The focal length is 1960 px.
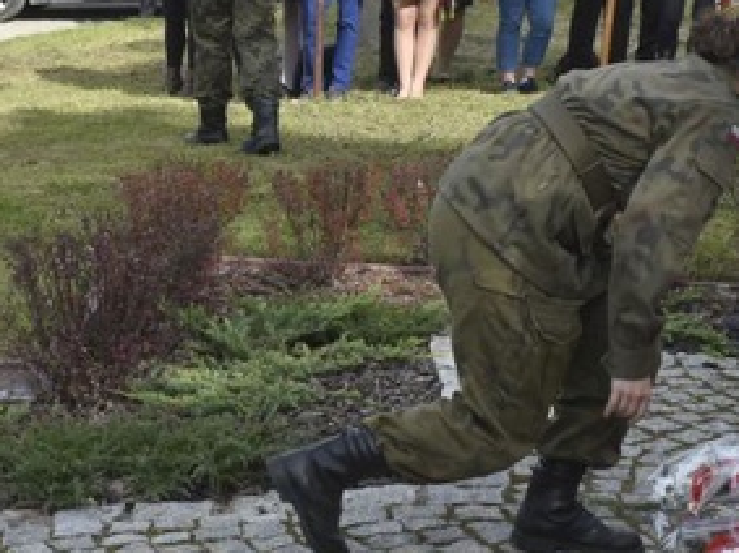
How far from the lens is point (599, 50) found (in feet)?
47.3

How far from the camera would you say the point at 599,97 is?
15.6 ft

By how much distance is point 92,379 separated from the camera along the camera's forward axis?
21.6 feet

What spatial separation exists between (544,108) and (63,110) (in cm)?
877

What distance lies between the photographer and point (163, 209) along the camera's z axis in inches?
297

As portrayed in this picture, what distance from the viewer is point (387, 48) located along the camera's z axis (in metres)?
14.6

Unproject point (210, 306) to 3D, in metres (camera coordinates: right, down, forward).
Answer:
(-0.61, 0.11, 7.51)

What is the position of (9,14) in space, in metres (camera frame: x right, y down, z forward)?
(-3.69, -2.69, 19.93)

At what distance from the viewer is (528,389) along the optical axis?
487 centimetres

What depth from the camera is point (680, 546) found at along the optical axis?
514 cm

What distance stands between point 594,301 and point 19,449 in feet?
6.16

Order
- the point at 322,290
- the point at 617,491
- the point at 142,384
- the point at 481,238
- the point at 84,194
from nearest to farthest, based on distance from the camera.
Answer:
the point at 481,238 < the point at 617,491 < the point at 142,384 < the point at 322,290 < the point at 84,194

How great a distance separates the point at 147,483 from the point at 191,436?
0.27m

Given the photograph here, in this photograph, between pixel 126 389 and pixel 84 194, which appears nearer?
pixel 126 389

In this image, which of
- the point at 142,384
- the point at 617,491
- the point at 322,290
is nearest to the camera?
the point at 617,491

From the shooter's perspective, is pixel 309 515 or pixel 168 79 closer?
pixel 309 515

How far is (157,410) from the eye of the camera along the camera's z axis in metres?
6.45

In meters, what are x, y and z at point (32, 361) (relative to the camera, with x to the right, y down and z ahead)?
(-1.14, 0.29, 6.64)

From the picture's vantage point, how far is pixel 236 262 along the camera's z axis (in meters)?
8.28

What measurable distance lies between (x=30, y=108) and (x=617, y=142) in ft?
30.2

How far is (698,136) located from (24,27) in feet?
50.8

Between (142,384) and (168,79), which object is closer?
(142,384)

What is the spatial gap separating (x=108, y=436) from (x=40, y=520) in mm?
459
